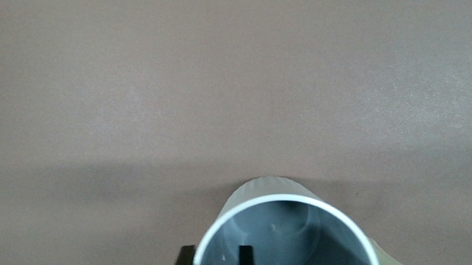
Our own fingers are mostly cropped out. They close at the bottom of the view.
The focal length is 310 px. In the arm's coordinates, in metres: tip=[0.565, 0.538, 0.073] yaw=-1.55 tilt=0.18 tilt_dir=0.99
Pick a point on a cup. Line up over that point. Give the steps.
Cup: at (307, 243)
Going straight down, the gripper lands at: (216, 262)
Gap right in the picture ≈ 0.053 m
Gap up in the picture ≈ -0.008 m (as if seen from straight overhead; perspective puts the point's pixel above the landing spot)
Picture right, in the arm's axes = (cos(yaw), sin(yaw)) = (cos(-1.55), sin(-1.55)) = (0.021, -1.000)
Picture up, in the arm's axes = (-sin(yaw), cos(yaw)) = (1.000, 0.021)
Move = gap right × picture right + gap up × picture up = 0.053 × (0.021, -1.000) + (-0.008) × (1.000, 0.021) = (-0.007, -0.053) m
New position = tip + move = (0.565, 0.538) + (-0.007, -0.053) = (0.558, 0.485) m
Distance to move = √((-0.007)² + (-0.053)²) = 0.053 m
Lined up to begin with (within 0.02 m)? 0.053 ≥ 0.02, so no
